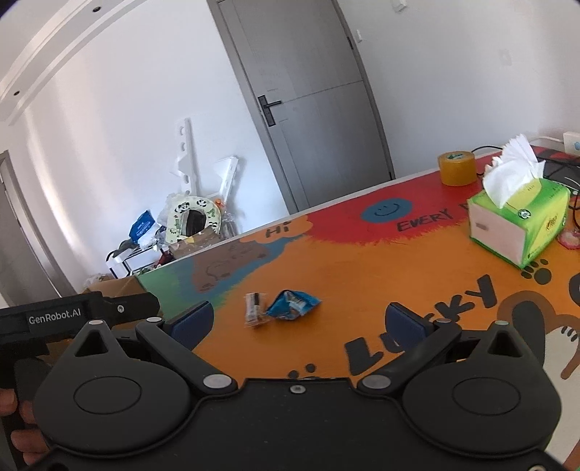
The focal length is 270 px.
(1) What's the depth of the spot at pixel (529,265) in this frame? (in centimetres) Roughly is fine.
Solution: 23 centimetres.
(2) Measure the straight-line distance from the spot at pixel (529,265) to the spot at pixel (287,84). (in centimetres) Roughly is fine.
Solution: 188 centimetres.
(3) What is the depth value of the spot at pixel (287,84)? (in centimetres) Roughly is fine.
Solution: 170 centimetres.
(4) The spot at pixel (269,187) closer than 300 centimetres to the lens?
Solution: Yep.
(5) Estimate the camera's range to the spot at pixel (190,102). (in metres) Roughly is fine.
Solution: 1.68 metres.
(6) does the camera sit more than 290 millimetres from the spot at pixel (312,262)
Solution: Yep.
